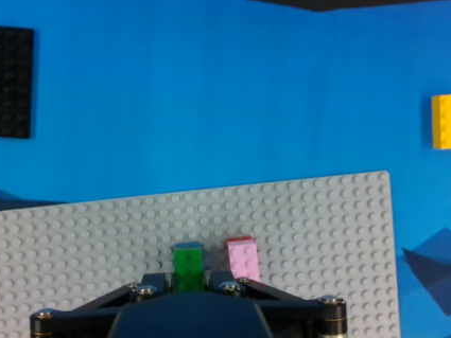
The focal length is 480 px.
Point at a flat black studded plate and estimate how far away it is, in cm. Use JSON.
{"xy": [5, 82], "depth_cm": 28.1}
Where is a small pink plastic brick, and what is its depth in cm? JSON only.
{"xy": [242, 260], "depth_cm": 27.9}
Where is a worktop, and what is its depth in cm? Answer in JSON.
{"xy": [220, 83], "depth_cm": 29.0}
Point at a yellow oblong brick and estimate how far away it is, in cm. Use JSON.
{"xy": [449, 121], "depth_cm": 29.0}
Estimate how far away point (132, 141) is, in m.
0.290
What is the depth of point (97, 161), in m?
0.289
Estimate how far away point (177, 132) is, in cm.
29.1
